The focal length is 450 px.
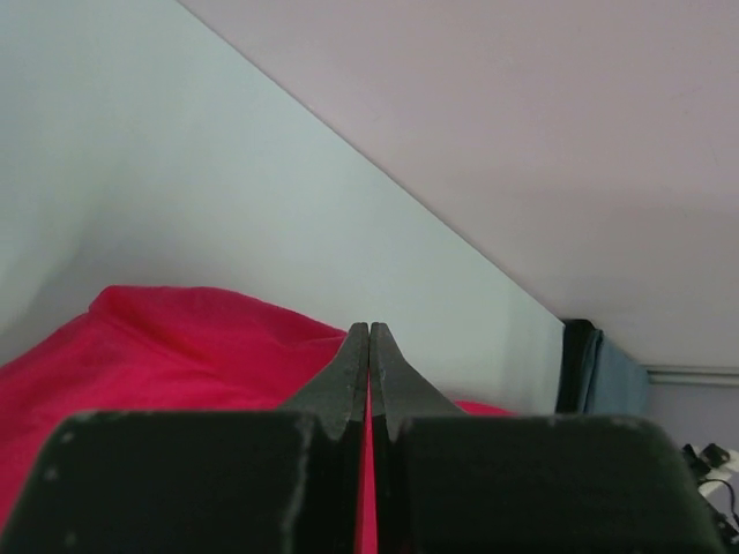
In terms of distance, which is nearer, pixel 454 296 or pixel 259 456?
pixel 259 456

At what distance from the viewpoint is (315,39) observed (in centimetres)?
32.8

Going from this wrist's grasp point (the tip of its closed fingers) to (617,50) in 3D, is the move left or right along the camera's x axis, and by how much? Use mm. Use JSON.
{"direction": "right", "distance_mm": 150}

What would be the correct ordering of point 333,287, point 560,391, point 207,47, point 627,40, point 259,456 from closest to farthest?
point 259,456
point 627,40
point 207,47
point 333,287
point 560,391

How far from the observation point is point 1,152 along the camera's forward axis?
0.244 metres

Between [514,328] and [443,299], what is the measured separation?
159 millimetres

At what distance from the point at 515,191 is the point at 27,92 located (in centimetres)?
38.3

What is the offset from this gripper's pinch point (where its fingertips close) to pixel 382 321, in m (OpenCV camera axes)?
(0.010, 0.026, 0.291)

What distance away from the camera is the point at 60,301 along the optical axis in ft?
0.840

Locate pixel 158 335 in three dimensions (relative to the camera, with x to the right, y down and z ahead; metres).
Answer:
(-0.136, 0.037, 0.282)

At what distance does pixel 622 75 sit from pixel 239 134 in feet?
0.898

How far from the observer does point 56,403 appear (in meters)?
0.243

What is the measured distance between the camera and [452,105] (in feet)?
1.167

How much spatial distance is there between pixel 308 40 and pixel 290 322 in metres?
0.208

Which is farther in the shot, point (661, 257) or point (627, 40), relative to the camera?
point (661, 257)

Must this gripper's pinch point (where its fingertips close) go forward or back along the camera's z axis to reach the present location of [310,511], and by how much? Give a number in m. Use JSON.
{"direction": "back", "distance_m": 0.111}

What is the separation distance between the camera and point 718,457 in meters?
0.518

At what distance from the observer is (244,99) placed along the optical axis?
0.359 m

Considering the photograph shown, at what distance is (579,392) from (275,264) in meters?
0.531

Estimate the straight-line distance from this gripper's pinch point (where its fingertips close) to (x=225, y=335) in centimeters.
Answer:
18.6

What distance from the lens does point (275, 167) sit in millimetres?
373

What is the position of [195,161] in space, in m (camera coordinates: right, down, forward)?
(-0.129, -0.083, 0.325)

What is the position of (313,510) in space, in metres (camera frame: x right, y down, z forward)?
(-0.006, 0.022, 0.041)

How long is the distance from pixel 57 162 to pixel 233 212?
0.114 m

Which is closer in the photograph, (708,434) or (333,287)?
(333,287)

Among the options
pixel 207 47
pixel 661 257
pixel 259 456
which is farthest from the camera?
pixel 661 257

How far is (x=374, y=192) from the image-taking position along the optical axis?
1.490 ft
